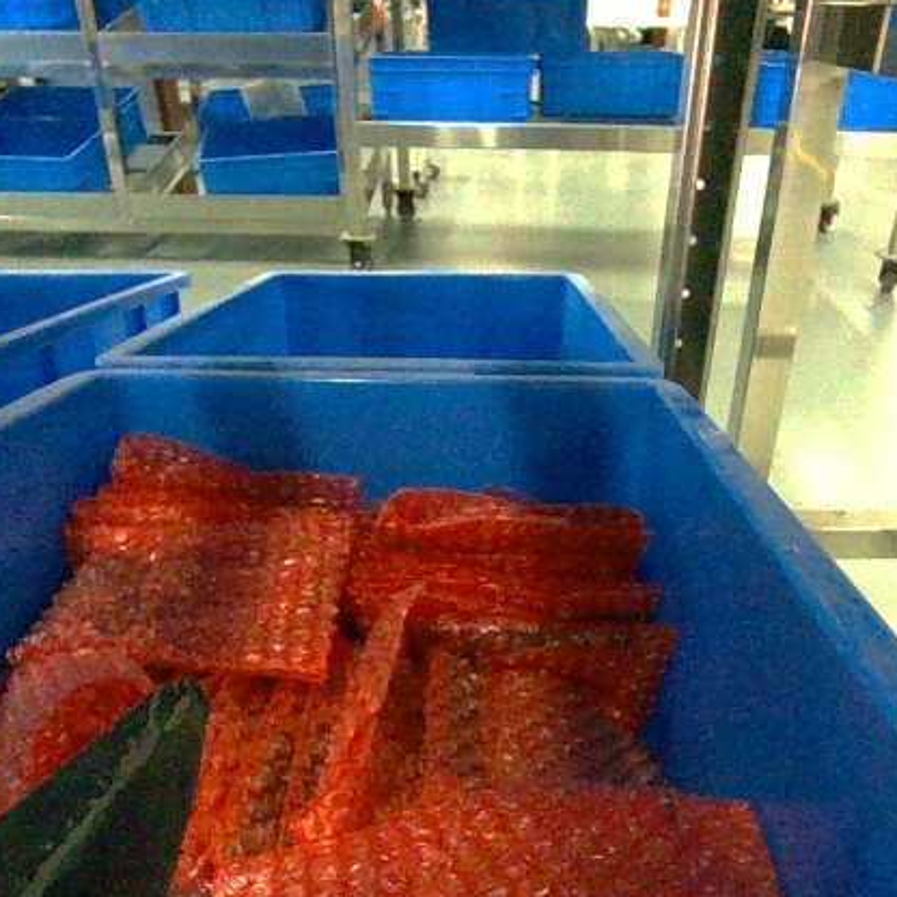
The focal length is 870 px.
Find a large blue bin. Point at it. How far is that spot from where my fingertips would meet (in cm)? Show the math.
Where the fingertips would meet: at (551, 713), depth: about 10.1 cm
Large blue bin: at (292, 322), depth: about 93.4 cm
Forward = object depth - fingertip depth = 93.4 - 10.1 = 83.3 cm
Right of the fingertips: about -20.6 cm
Down from the fingertips: about -23.4 cm
Straight-line distance = sqrt(forward^2 + right^2 + down^2) = sqrt(83.3^2 + (-20.6)^2 + (-23.4)^2) = 88.9 cm
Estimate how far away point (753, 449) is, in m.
0.805
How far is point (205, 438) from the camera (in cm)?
50.5
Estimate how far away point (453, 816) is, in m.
0.256
